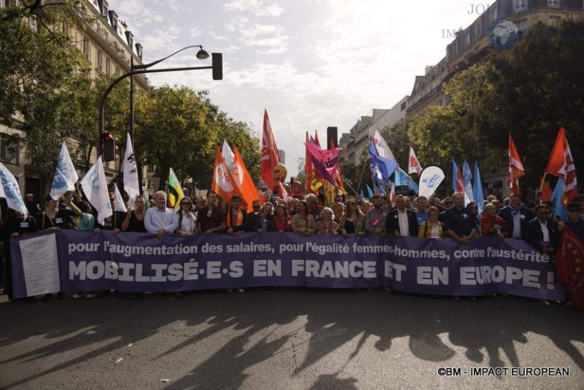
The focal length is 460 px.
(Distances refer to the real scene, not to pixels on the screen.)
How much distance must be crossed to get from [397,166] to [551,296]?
5.17m

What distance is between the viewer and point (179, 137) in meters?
27.3

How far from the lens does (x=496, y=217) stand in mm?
8281

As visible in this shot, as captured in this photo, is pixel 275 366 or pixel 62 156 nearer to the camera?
pixel 275 366

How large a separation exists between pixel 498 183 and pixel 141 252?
40.0 m

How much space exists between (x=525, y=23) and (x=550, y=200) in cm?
3792

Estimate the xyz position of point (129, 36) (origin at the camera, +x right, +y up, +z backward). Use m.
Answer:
(-18.39, 17.92, -52.56)

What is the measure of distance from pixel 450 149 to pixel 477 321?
94.0ft

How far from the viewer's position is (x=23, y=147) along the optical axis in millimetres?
25875

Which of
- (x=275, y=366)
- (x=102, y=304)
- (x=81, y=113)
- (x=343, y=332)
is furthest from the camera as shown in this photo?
(x=81, y=113)

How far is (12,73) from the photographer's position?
46.2 ft

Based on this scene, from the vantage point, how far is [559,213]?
8.06 meters

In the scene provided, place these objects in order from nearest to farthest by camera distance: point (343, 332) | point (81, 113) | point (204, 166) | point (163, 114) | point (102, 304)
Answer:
point (343, 332), point (102, 304), point (81, 113), point (163, 114), point (204, 166)

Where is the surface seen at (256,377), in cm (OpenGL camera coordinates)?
(-32, -165, -420)

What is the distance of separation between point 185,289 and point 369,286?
3075 mm

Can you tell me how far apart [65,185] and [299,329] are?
450 centimetres

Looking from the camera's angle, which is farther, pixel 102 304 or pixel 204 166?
pixel 204 166

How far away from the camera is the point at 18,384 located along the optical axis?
406cm

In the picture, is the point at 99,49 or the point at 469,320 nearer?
the point at 469,320

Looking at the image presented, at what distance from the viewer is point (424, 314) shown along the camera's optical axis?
643 cm

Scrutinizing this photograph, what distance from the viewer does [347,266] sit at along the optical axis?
795cm

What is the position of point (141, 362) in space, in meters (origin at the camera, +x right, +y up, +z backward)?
(-1.48, -1.65, -4.57)

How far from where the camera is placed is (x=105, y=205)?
778 centimetres
